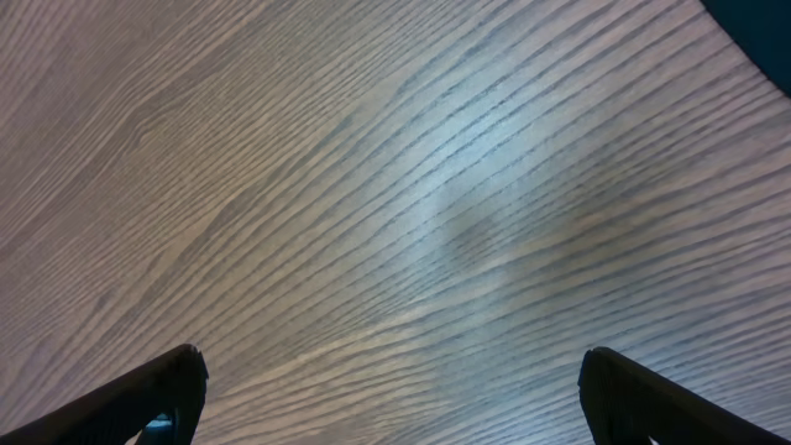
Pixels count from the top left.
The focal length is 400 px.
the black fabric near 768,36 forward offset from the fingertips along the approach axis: 127 millimetres.
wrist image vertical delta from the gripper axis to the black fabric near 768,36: Up 72 millimetres.
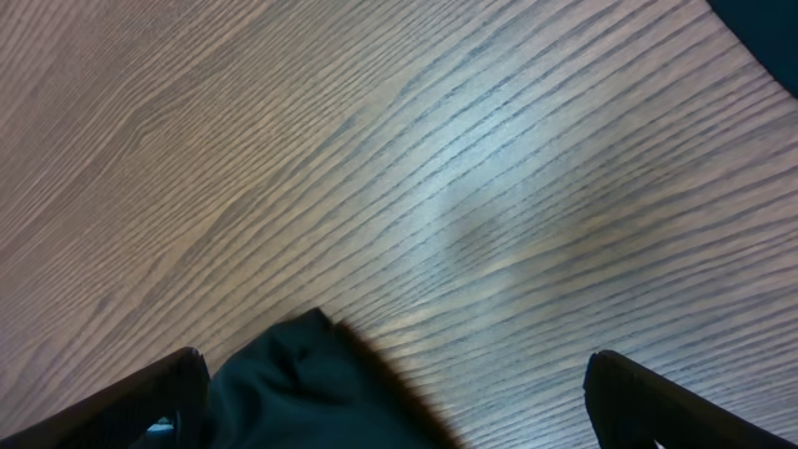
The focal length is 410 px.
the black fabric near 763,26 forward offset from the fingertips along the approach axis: 130 millimetres.
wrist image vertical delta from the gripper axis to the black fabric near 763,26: Up 76 millimetres.
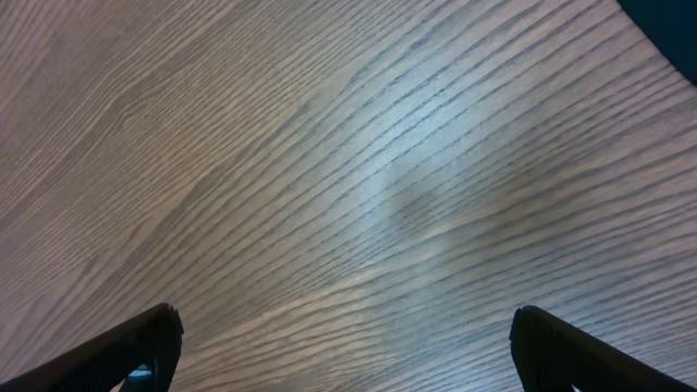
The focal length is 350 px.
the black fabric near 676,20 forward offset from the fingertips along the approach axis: 129 millimetres.
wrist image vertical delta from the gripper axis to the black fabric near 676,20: Up 78 millimetres.
